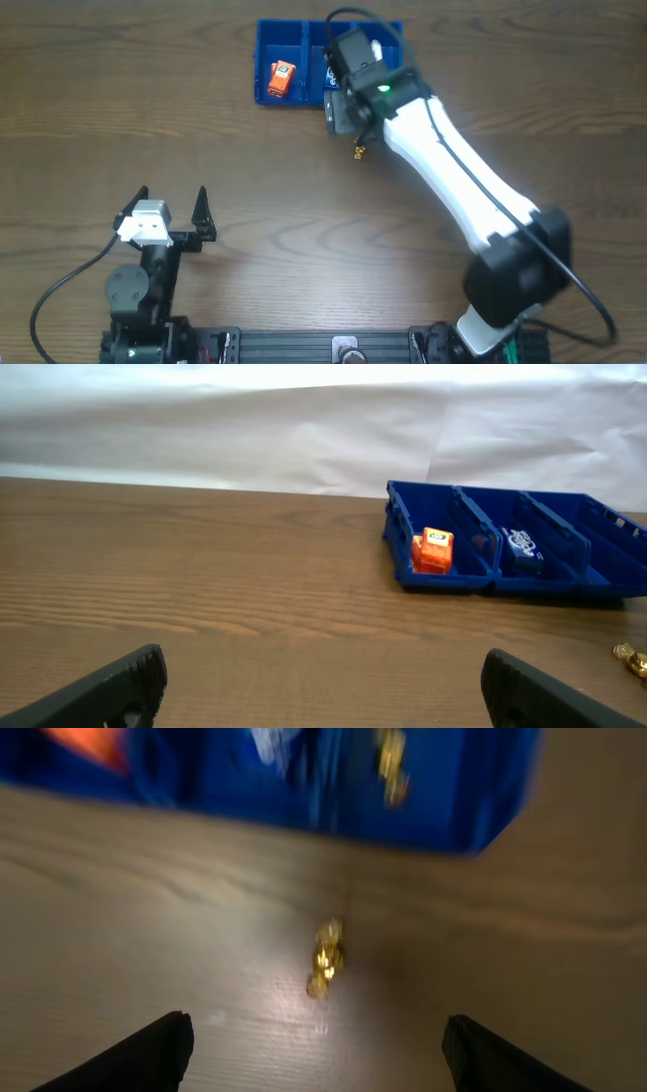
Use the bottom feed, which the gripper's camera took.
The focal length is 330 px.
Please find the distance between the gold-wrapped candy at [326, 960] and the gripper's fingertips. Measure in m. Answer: ~0.151 m
